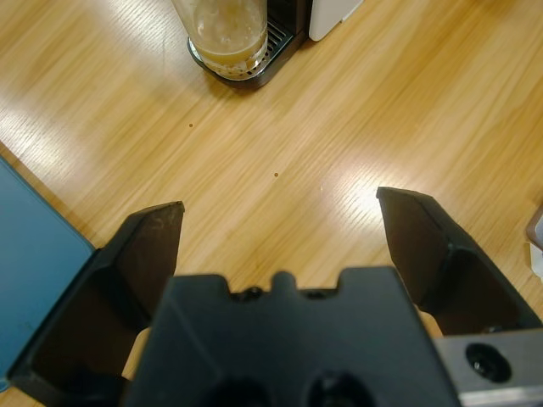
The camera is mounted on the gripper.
**Can you see the coffee?**
Yes.

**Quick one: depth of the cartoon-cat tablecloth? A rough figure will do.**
I can't see the cartoon-cat tablecloth here.

**At what distance from the camera does pixel (x=446, y=271) appear? A rough figure will do.**
Its depth is about 8 centimeters.

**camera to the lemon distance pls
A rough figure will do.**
The camera can't see the lemon from here.

